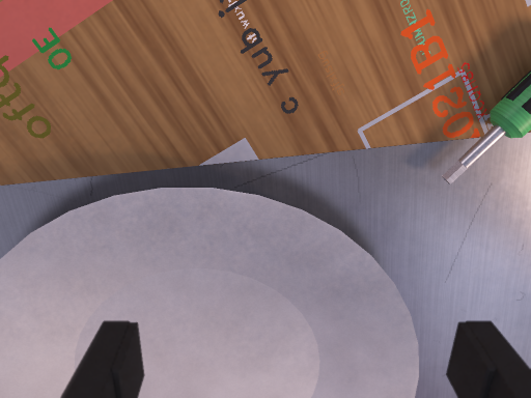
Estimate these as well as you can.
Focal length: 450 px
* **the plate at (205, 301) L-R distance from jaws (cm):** left by 3.5
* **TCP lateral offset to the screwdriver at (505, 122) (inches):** right by 3.8
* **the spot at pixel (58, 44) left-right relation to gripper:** left
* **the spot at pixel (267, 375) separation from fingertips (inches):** 6.3
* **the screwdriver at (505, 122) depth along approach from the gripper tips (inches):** 4.1
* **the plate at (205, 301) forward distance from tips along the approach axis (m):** 0.107
